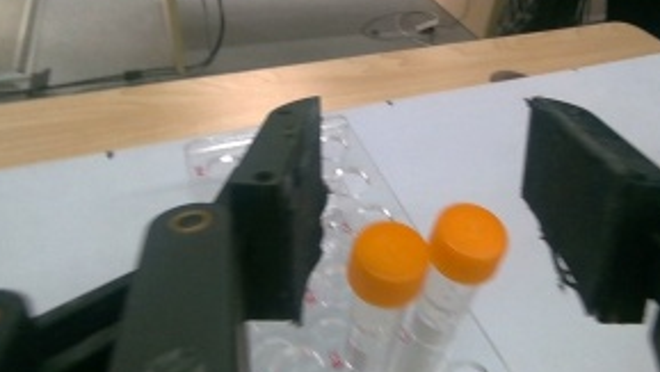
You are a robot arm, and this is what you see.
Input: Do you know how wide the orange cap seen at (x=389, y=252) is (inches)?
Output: About 0.7 in
